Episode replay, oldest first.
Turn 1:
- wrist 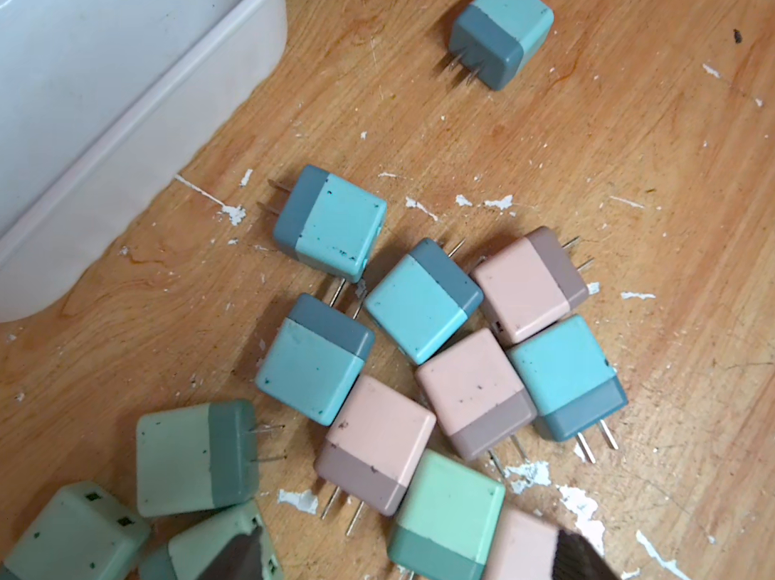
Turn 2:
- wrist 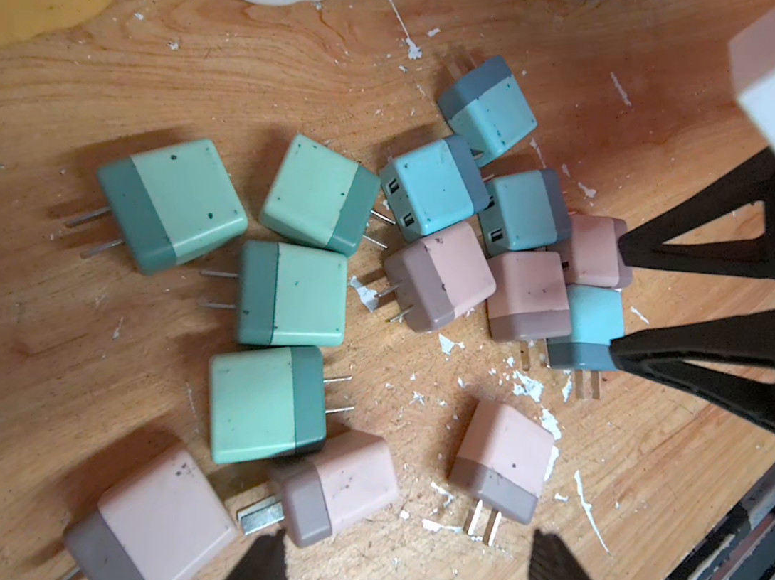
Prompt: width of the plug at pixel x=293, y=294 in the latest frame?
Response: 1.8 in

